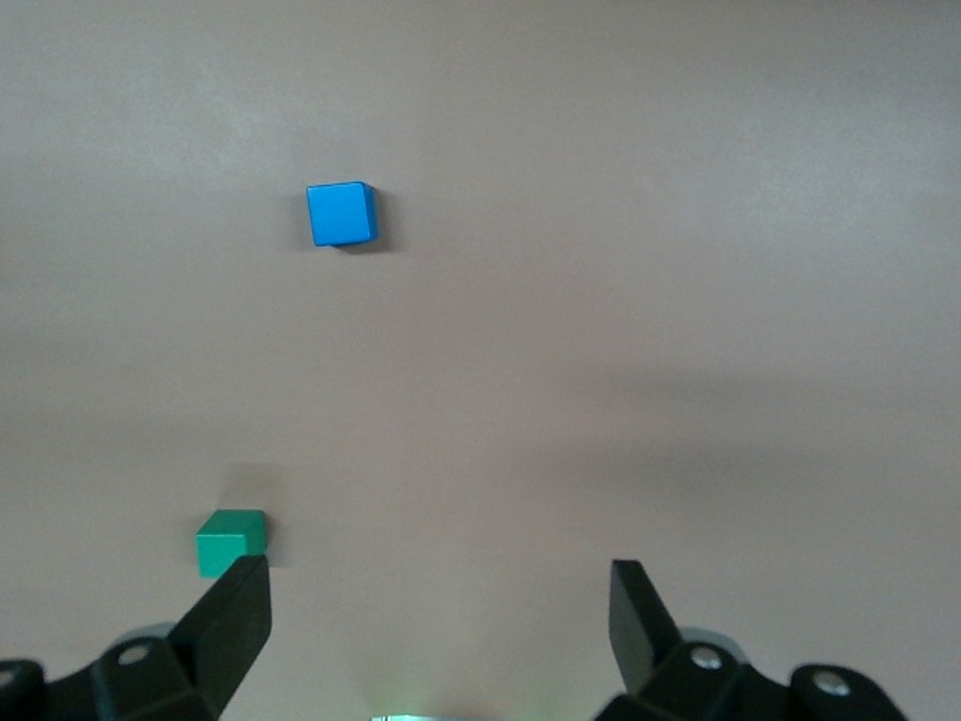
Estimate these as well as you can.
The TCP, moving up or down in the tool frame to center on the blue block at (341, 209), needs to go 14.9 cm up.
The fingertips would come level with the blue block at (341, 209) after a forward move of 34.1 cm.
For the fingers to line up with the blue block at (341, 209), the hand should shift 10.5 cm to the left.
